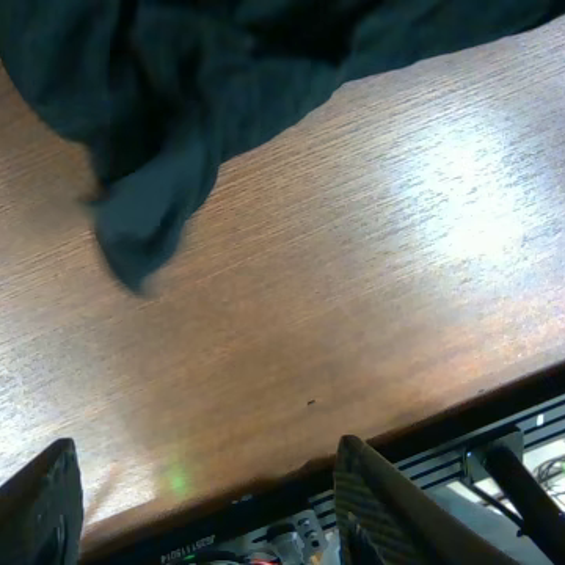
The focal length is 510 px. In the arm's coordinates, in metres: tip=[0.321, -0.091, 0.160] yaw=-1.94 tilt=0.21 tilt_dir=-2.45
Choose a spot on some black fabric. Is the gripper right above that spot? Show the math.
Black fabric: at (167, 80)
Spot straight below the gripper: (146, 169)
Offset right in the picture ≈ 0.011 m
Offset up in the picture ≈ 0.038 m
Picture right, in the arm's axes = (cos(yaw), sin(yaw)) = (cos(-1.94), sin(-1.94)) = (-0.361, -0.933)
Picture up, in the arm's axes = (-sin(yaw), cos(yaw)) = (0.933, -0.361)
Move = offset right · picture right + offset up · picture up = 0.011 · (-0.361, -0.933) + 0.038 · (0.933, -0.361) = (0.031, -0.024) m
Goal = tip + move = (0.321, -0.091) + (0.031, -0.024) = (0.352, -0.115) m
Length of the move = √(0.031² + (-0.024)²) = 0.039 m
Lined up (within 0.02 m)? 0.039 ≥ 0.02, so no
